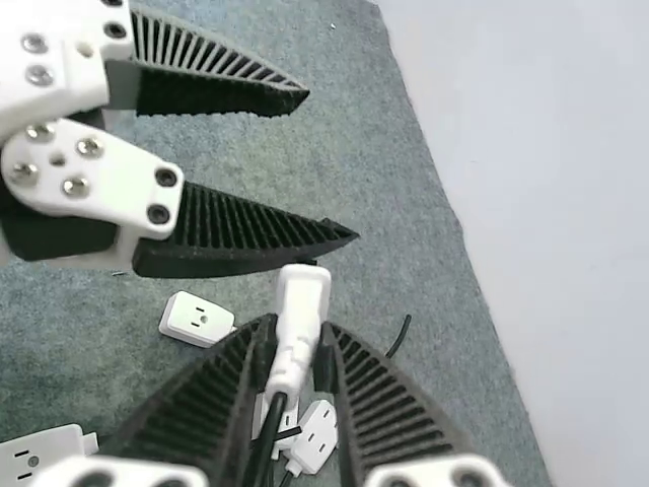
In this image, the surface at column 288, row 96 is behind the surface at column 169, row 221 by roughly 0.047 m.
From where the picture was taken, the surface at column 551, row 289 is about 0.470 m away.
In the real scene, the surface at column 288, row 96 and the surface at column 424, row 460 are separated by 0.126 m, point to point.
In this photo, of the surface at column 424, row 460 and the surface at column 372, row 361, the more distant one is the surface at column 372, row 361.
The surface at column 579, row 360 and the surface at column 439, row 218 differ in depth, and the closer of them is the surface at column 579, row 360.
